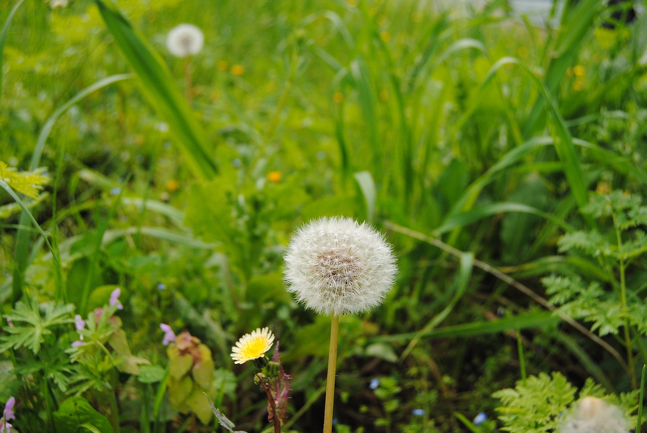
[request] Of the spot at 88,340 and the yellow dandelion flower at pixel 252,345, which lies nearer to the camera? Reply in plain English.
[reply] Weighing the spot at 88,340 against the yellow dandelion flower at pixel 252,345 for camera distance, the nearer is the yellow dandelion flower at pixel 252,345.
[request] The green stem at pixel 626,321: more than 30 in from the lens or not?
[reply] no
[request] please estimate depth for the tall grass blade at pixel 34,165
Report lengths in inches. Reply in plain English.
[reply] The camera sees the tall grass blade at pixel 34,165 at a depth of 15.6 in.
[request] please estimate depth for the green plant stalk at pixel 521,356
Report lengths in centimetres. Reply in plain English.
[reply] The distance from the camera to the green plant stalk at pixel 521,356 is 36.0 cm.
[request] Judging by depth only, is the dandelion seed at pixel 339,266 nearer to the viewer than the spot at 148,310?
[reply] yes
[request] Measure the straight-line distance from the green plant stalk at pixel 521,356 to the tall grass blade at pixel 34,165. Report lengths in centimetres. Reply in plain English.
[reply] Between the green plant stalk at pixel 521,356 and the tall grass blade at pixel 34,165, the distance is 26.4 cm.
